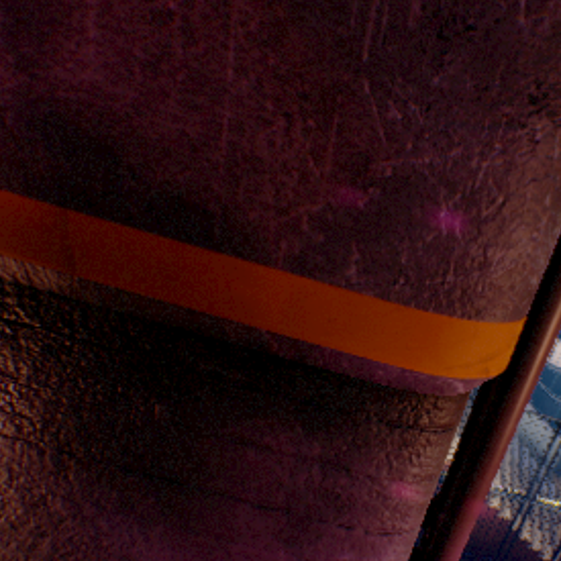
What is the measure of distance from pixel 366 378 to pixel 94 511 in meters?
2.02

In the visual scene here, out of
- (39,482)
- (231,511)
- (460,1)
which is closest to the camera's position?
(460,1)

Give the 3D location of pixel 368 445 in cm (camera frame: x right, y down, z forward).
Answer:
(45, 85, 327)

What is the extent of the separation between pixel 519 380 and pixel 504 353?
1.64 feet

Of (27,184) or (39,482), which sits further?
(39,482)

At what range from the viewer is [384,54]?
2.42m

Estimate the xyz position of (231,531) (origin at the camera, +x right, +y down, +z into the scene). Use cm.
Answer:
(-28, 149, 384)

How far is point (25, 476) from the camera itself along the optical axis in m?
4.09

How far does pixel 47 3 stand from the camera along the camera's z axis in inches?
108

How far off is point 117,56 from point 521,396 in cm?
245

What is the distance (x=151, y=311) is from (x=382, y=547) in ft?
6.07

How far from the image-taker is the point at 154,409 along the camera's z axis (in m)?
3.57

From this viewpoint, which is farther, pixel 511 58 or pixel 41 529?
pixel 41 529

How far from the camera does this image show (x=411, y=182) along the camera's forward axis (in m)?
2.57

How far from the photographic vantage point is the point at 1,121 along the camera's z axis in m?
3.02

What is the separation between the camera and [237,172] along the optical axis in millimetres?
2788

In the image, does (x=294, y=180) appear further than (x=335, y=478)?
No

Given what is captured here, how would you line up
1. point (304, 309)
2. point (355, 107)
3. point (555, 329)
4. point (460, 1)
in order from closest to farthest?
point (460, 1) → point (355, 107) → point (304, 309) → point (555, 329)

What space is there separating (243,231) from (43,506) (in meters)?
2.39

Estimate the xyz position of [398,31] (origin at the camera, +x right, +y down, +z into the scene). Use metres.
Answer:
(0.43, -0.85, 2.37)

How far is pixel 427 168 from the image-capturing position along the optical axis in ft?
8.30

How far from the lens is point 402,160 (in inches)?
100

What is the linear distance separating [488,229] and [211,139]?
1141 millimetres
